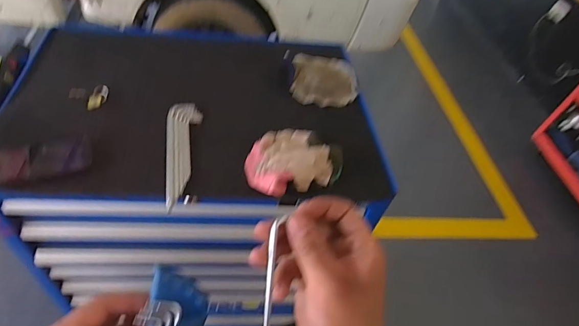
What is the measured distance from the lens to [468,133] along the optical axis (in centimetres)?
246.8

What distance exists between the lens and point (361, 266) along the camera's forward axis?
10.78 inches

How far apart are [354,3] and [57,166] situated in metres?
1.749

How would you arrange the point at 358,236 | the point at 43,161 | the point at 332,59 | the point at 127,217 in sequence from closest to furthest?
the point at 358,236 < the point at 43,161 < the point at 127,217 < the point at 332,59

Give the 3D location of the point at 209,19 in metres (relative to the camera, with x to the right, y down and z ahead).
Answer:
(-0.424, -0.743, 1.927)

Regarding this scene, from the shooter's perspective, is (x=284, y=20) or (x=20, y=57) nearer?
(x=20, y=57)

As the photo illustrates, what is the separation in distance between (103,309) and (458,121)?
2.637m

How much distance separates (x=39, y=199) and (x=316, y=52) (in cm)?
66.0

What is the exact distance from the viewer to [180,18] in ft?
6.265

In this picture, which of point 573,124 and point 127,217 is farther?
point 573,124

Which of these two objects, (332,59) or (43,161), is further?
(332,59)

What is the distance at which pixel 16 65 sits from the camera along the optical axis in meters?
0.750

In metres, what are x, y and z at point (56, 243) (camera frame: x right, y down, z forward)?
(-0.456, 0.157, 0.665)

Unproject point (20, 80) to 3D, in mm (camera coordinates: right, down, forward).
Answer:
(-540, -166, 694)

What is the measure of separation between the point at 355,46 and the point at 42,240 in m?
1.822

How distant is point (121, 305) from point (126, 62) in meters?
0.597

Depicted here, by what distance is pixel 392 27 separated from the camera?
6.864ft

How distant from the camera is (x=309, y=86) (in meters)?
0.774

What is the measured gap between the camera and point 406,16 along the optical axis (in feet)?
6.913

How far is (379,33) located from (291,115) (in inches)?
59.45

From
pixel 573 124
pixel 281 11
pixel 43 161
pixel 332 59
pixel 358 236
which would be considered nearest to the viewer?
pixel 358 236

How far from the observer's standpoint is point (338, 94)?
0.781m

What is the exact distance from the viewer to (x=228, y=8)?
190.8 centimetres
